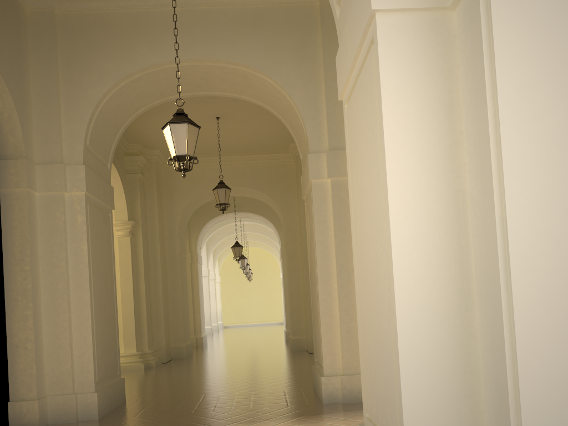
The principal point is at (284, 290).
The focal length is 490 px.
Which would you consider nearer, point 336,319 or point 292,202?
point 336,319

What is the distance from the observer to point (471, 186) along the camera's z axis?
3257mm

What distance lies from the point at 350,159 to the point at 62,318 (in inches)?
208

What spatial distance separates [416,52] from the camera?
3327mm

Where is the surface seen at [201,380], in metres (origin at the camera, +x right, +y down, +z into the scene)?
(-1.87, 2.03, 11.00)

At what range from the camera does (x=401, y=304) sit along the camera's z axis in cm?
327

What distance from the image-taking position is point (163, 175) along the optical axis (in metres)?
16.2

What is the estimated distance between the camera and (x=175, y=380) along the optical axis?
36.7 ft

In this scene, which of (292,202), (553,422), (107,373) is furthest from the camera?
(292,202)

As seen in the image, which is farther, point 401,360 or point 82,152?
point 82,152

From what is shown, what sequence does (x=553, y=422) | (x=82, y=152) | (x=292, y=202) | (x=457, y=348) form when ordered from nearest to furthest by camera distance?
(x=553, y=422) → (x=457, y=348) → (x=82, y=152) → (x=292, y=202)

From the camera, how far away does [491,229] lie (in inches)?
119

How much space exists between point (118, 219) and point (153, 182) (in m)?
1.99

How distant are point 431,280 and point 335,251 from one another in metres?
4.45

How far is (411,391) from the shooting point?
3260 millimetres

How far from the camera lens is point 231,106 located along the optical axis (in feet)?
39.7

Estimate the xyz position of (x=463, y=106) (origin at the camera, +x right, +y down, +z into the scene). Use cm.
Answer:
(122, -125, 329)

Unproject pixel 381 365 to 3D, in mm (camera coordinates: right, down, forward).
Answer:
(759, 587, 3786)

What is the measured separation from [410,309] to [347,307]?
441 cm

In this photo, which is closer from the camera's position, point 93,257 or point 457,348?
point 457,348

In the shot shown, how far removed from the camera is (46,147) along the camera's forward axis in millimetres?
7564

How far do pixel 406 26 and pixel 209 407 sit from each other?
624 cm

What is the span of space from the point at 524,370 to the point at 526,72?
1.80 m
